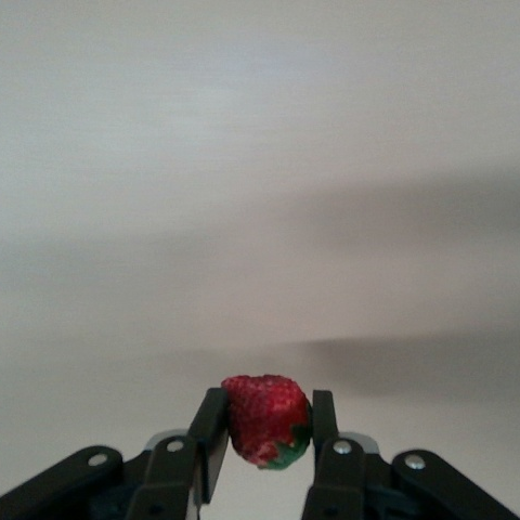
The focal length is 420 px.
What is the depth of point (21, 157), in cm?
20.7
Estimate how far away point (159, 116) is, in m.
0.192
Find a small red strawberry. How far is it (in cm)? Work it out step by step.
Position in the image: (265, 419)
Endpoints: (262, 375), (279, 469)
Apparent size = √((279 − 262)² + (469 − 375)²) = 96 px
Actual size ≈ 3.3 cm
Depth = focal length × actual size ÷ apparent size = 420 × 3.3 ÷ 96 = 14.4 cm
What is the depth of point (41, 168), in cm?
20.7
